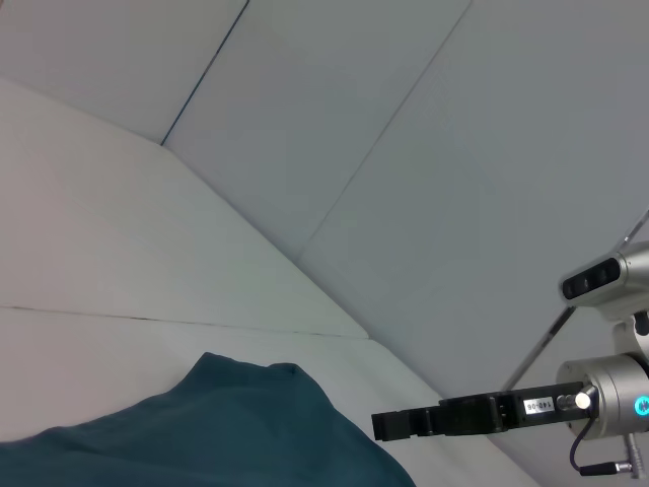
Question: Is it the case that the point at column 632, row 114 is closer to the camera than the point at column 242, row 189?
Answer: Yes.

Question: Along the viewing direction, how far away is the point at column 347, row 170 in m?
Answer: The camera sees the point at column 347, row 170 at a depth of 0.992 m.

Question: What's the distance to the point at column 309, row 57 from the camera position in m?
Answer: Looking through the camera, the point at column 309, row 57 is about 1.051 m away.

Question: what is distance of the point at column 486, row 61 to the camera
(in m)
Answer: The z-distance from the camera to the point at column 486, row 61 is 0.898 m.

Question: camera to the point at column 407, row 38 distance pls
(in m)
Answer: From the viewpoint of this photo, the point at column 407, row 38 is 0.965 m away.

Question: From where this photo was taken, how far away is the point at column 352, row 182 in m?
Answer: Measured from the camera, the point at column 352, row 182 is 0.985 m away.

